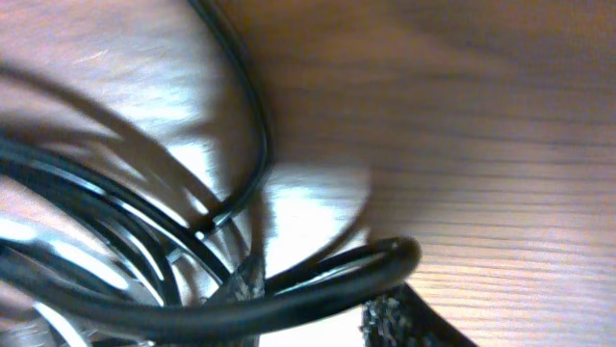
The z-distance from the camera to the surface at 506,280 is 4.0 in.
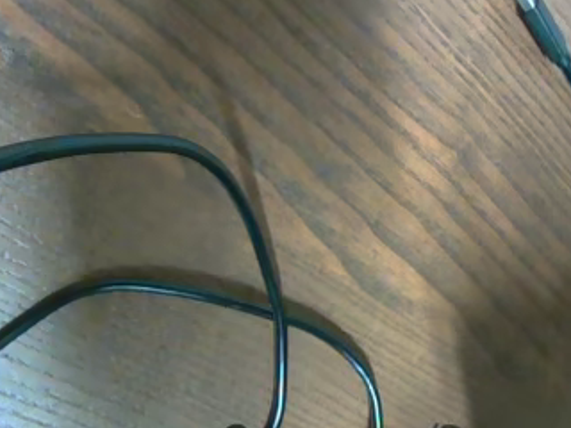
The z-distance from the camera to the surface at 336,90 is 8.5 in.
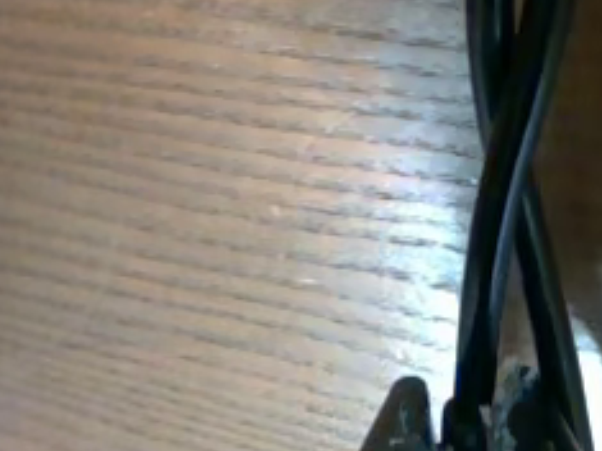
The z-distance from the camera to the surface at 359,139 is 4.2 in.
